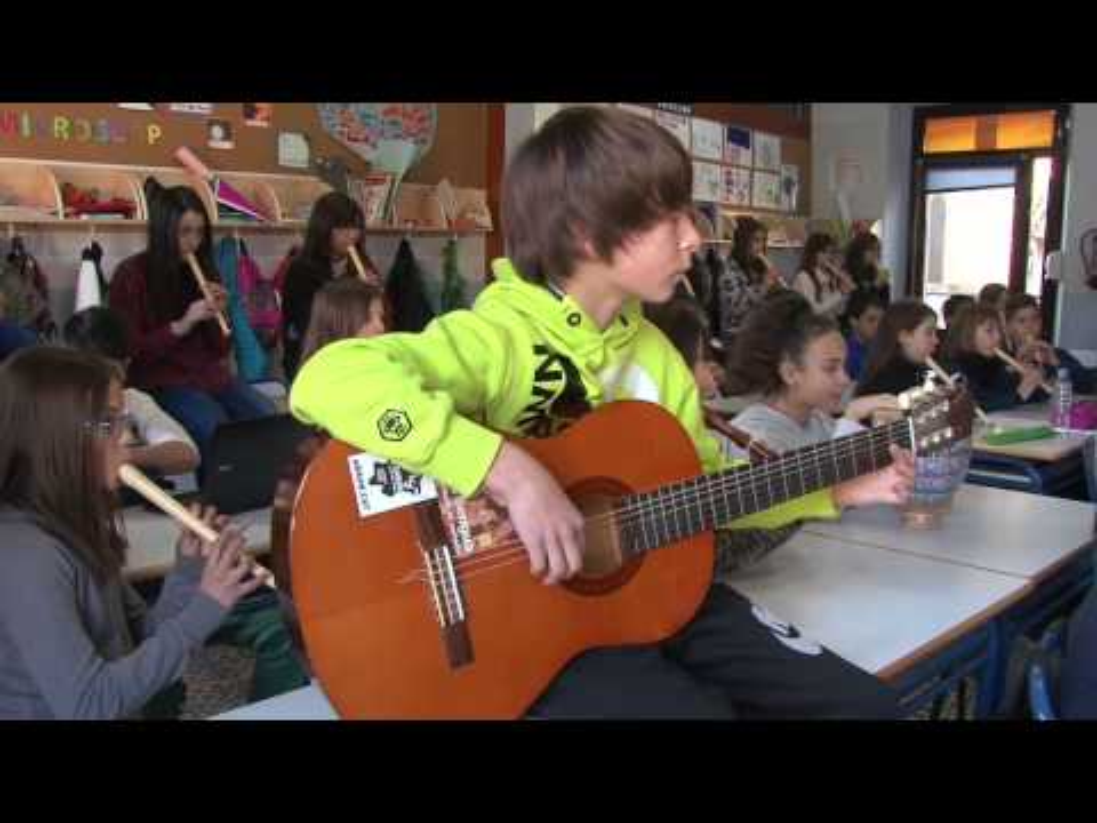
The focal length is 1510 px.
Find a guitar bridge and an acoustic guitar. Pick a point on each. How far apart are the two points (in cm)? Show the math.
Guitar bridge: at (444, 586), depth ≈ 183.0 cm
Acoustic guitar: at (478, 590), depth ≈ 184.7 cm
Offset in the image plane ≈ 4.1 cm
Depth offset = 184.7 - 183.0 = 1.7 cm
Straight-line distance = √(offset in the image plane² + depth offset²) = √(4.1² + 1.7²) = 4.4 cm
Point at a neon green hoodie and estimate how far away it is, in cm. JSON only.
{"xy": [501, 387], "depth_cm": 200.3}
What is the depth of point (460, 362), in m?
1.961
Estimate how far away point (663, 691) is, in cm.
186.6
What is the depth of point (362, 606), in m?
1.779
